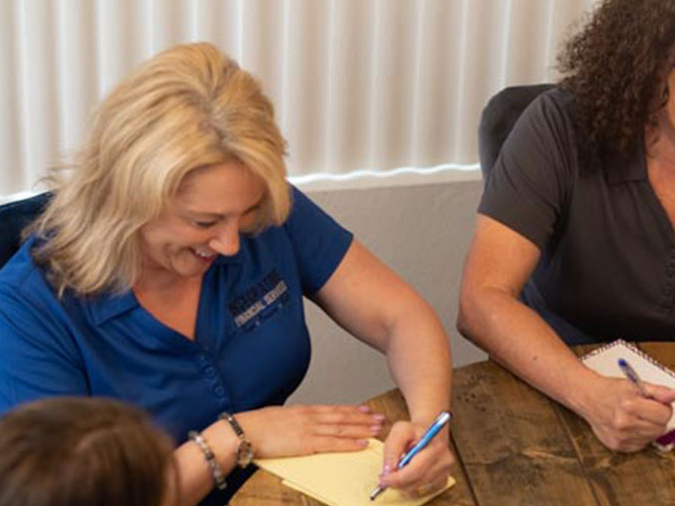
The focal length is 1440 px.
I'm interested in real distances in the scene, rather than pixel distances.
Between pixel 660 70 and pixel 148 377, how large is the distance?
1009 mm

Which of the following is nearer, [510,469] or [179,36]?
[510,469]

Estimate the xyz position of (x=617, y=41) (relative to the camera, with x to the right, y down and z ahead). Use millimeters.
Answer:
(485, -367, 2475)

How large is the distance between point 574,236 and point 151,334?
0.84m

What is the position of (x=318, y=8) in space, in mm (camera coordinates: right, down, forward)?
(-41, -524, 3072)

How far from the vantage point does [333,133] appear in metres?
3.20

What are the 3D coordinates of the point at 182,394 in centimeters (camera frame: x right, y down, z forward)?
(-23, 21, 213)

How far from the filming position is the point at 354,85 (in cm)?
317

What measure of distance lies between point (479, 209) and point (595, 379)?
0.49 metres

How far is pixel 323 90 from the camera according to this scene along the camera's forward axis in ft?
10.4

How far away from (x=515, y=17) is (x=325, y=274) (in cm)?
113

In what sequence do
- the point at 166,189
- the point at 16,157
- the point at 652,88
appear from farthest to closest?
1. the point at 16,157
2. the point at 652,88
3. the point at 166,189

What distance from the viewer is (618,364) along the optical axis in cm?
228

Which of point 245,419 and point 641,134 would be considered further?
point 641,134

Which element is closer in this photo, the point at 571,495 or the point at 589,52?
the point at 571,495

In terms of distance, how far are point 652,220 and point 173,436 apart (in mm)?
936

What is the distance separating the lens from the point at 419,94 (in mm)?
3229

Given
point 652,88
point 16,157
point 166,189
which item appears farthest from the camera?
point 16,157

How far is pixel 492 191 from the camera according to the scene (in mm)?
2514

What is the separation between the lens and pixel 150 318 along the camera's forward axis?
210 cm

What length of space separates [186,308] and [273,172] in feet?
0.89

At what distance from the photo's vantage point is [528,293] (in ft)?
8.95

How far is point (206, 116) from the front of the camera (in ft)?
6.51
